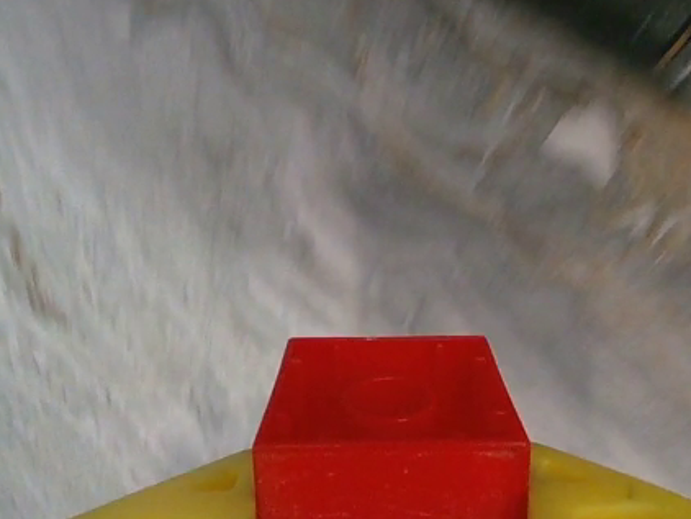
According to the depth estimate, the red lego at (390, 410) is 8.4 centimeters from the camera.
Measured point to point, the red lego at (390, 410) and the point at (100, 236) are 13.8 centimeters apart.
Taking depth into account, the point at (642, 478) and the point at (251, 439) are 11.7 centimeters apart.
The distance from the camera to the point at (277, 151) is 18.7 centimeters.
